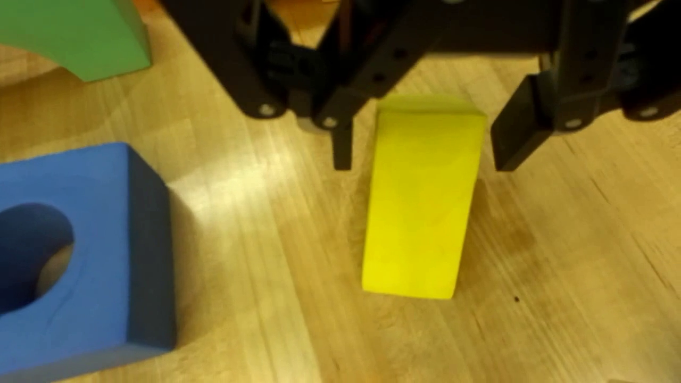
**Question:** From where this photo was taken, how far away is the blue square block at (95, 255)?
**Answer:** 138 mm.

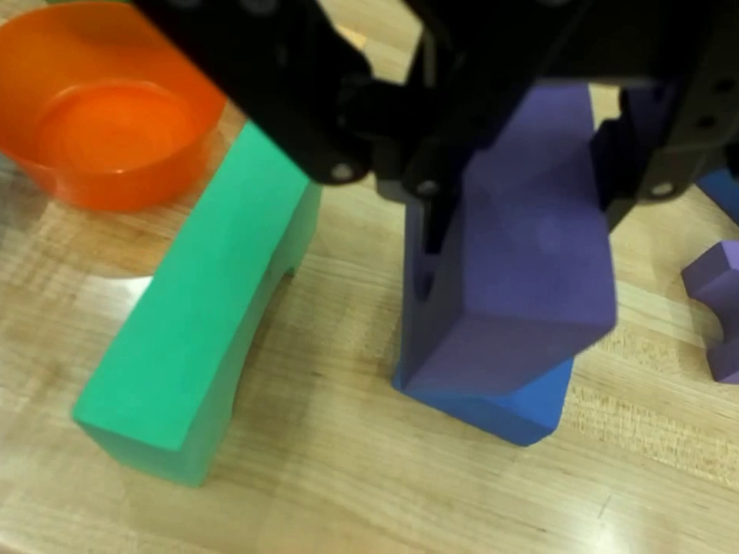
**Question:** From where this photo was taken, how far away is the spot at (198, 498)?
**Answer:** 261 mm.

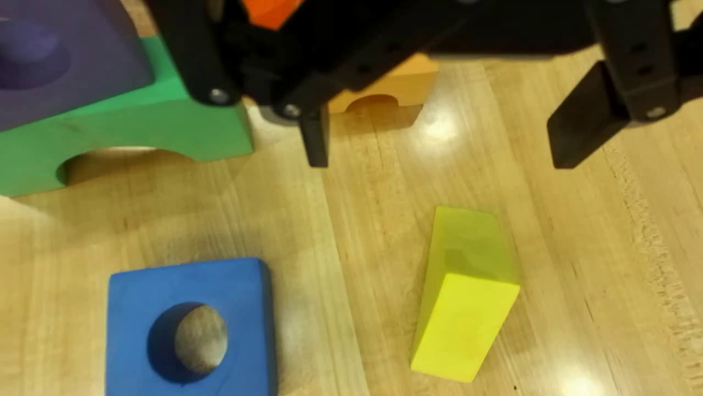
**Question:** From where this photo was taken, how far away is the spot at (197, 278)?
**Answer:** 179 mm.

